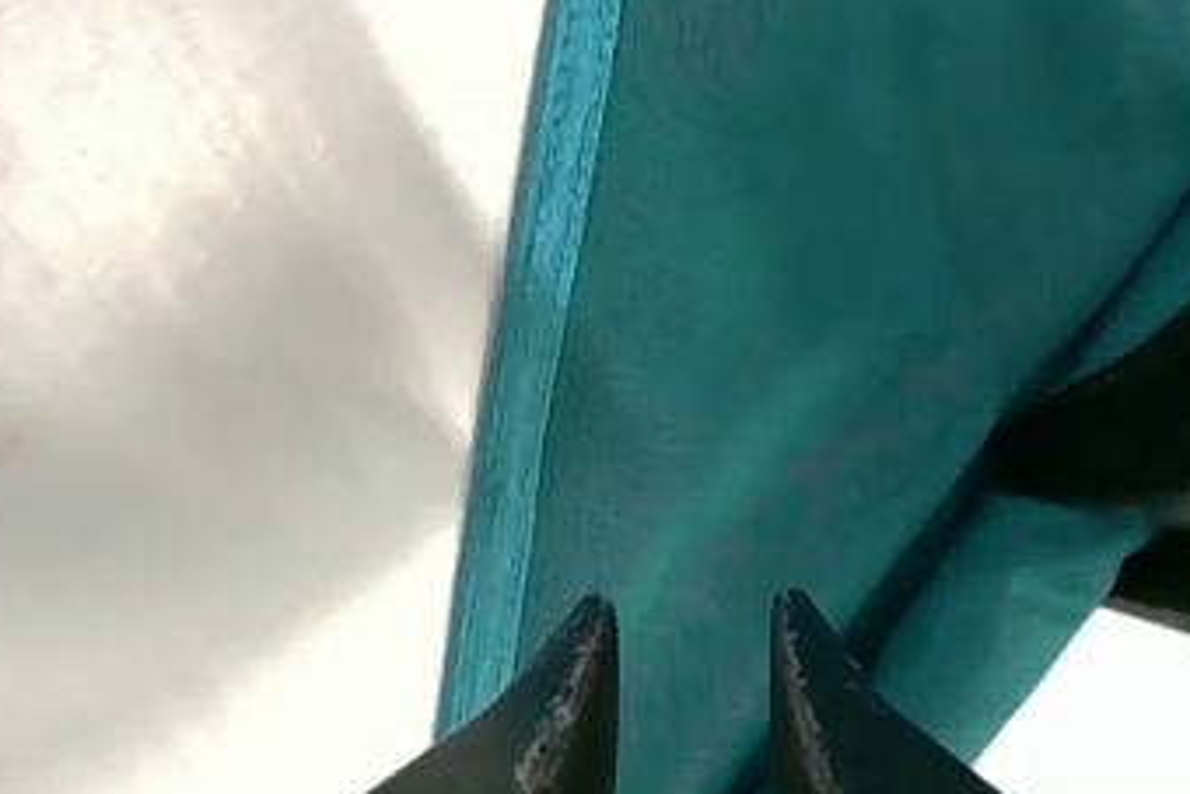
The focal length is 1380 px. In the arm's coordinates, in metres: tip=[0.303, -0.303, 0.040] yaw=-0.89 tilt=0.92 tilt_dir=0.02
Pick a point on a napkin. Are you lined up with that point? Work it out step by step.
Napkin: at (887, 271)
Going straight down, the gripper lands at: (515, 551)
Error right in the image ≈ 0.066 m
Error up in the image ≈ 0.033 m
Image right, in the arm's axes = (cos(yaw), sin(yaw)) = (cos(-0.89), sin(-0.89)) = (0.629, -0.777)
Image up, in the arm's axes = (-sin(yaw), cos(yaw)) = (0.777, 0.629)
Move = error right × image right + error up × image up = 0.066 × (0.629, -0.777) + 0.033 × (0.777, 0.629) = (0.067, -0.031) m
Target = tip + move = (0.303, -0.303) + (0.067, -0.031) = (0.370, -0.334) m
Length of the move = √(0.067² + (-0.031)²) = 0.074 m
Lined up (within 0.02 m)? 0.074 ≥ 0.02, so no
